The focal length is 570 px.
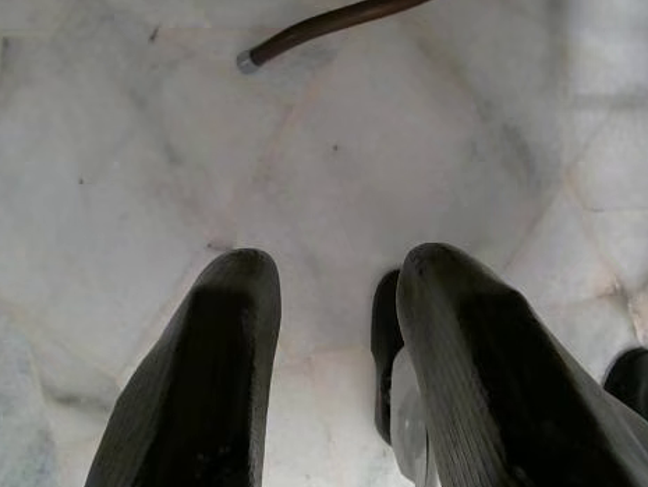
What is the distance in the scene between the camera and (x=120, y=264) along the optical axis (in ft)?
2.29

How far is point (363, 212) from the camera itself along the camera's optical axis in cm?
68.7

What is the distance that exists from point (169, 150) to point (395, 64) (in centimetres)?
29.5

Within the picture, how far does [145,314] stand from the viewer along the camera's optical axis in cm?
69.2

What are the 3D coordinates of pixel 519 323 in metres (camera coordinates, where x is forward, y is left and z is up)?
(0.072, -0.024, -0.010)

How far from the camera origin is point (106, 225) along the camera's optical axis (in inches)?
27.59

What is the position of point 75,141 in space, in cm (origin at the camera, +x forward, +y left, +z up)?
(71.1, 31.3, 12.9)

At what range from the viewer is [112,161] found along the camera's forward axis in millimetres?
706

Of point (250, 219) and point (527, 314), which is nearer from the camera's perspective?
point (527, 314)

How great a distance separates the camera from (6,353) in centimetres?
69.9

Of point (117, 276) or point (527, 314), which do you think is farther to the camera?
point (117, 276)

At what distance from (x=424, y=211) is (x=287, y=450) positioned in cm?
32.1

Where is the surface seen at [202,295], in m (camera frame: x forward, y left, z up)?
(0.078, 0.016, -0.007)

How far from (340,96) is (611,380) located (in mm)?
453

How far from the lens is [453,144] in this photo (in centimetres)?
69.1

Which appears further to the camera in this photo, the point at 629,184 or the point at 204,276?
the point at 629,184

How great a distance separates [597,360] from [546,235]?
0.15 metres

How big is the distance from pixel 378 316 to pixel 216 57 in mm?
373

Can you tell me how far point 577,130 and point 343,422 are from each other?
440 millimetres

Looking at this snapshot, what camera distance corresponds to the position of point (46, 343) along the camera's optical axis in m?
0.70

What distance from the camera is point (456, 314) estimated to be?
0.244ft
